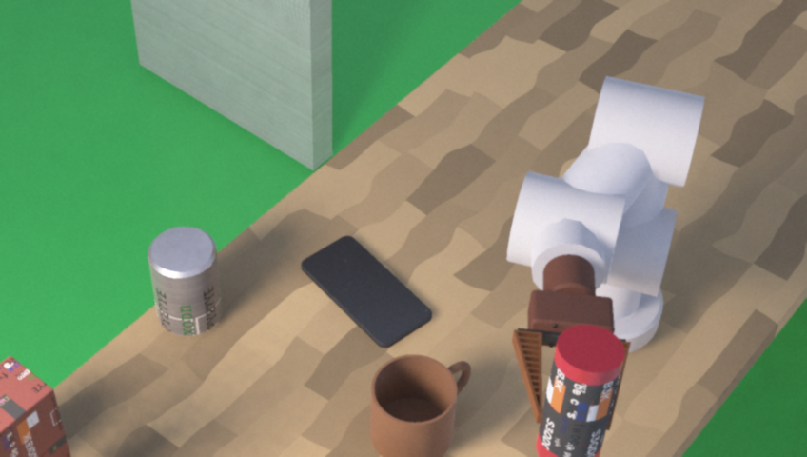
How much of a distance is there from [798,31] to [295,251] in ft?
2.659

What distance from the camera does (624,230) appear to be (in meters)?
1.475

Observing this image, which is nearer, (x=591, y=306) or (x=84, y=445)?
(x=591, y=306)

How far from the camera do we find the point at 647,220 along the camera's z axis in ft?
4.846

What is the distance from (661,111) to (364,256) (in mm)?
408

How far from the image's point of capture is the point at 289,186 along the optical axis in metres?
2.714

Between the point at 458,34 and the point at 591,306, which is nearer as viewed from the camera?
the point at 591,306

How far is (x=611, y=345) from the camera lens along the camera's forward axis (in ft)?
3.905

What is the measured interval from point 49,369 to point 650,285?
127.9 centimetres

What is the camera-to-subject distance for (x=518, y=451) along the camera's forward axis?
148.2cm

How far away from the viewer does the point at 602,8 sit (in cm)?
198.7

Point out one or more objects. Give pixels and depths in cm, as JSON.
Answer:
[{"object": "mug", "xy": [415, 401], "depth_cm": 151.6}]

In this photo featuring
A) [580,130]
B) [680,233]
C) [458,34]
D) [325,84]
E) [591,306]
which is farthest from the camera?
[458,34]

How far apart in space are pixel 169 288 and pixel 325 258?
21.4 centimetres

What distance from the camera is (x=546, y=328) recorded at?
4.343ft

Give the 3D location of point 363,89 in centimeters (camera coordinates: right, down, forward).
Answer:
(-8.4, -29.1, 290.8)

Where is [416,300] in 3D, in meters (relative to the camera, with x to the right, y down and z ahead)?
(0.015, 0.083, 1.605)

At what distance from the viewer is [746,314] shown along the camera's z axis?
1618 mm
